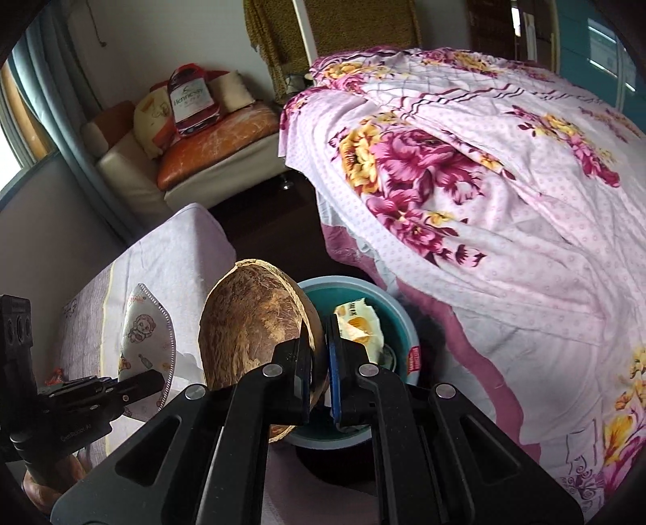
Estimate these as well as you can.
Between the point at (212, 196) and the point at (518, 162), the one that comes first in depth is the point at (518, 162).
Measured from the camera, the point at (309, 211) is 118.2cm away.
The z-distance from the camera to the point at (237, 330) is 15.7cm.
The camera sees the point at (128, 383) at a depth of 12.8cm.
